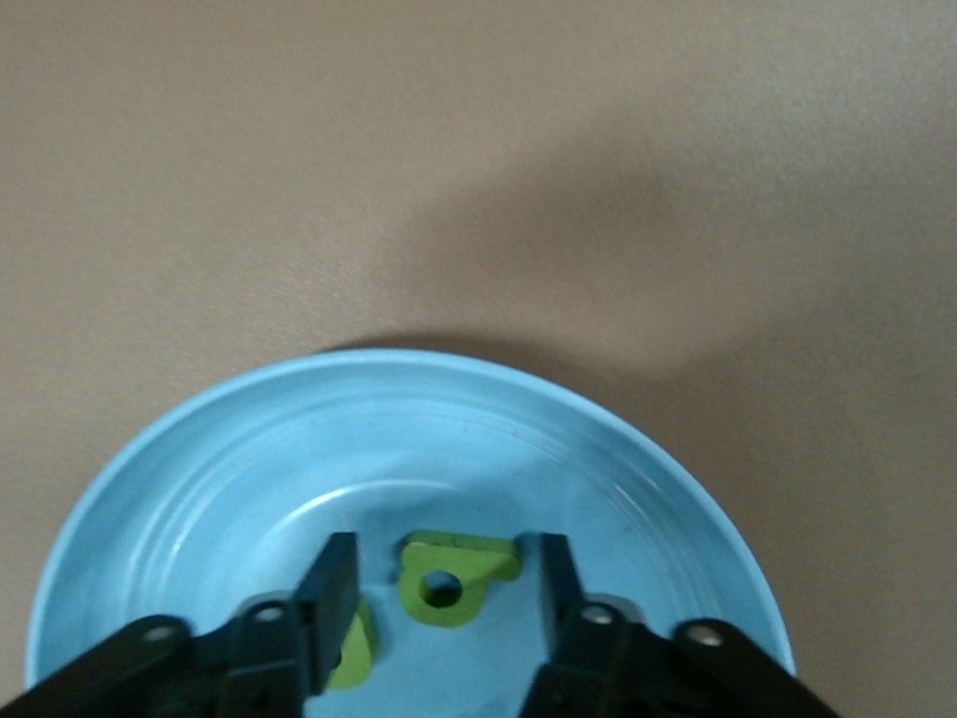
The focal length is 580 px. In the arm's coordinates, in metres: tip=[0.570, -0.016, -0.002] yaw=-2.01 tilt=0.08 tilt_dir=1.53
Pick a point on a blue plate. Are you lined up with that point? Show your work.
Blue plate: at (383, 445)
Going straight down, the gripper lands at: (446, 584)
Offset right in the picture ≈ -0.017 m
Offset up in the picture ≈ 0.041 m
Picture right, in the arm's axes = (cos(yaw), sin(yaw)) = (cos(-2.01), sin(-2.01)) = (-0.425, -0.905)
Picture up, in the arm's axes = (-sin(yaw), cos(yaw)) = (0.905, -0.425)
Move = offset right · picture right + offset up · picture up = -0.017 · (-0.425, -0.905) + 0.041 · (0.905, -0.425) = (0.044, -0.002) m
Target = tip + move = (0.570, -0.016) + (0.044, -0.002) = (0.614, -0.018) m
Distance to move = √(0.044² + (-0.002)²) = 0.044 m
Lined up (within 0.02 m)? 0.044 ≥ 0.02, so no
